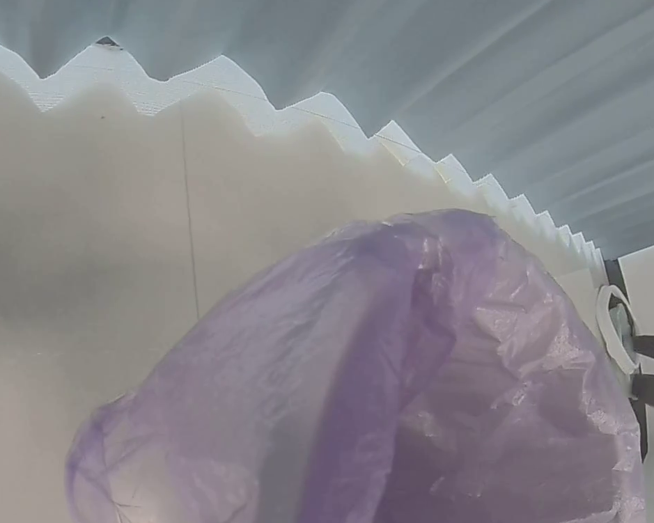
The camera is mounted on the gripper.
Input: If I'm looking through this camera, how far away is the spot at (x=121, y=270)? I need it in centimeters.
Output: 38.4
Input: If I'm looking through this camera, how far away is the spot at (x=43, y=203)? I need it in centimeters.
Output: 35.3
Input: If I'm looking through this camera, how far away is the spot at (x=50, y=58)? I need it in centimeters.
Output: 37.0
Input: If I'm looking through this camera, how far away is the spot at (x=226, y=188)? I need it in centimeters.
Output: 51.7
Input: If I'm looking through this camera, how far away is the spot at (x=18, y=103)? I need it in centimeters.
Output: 37.4
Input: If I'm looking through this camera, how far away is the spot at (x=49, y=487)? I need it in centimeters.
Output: 24.6
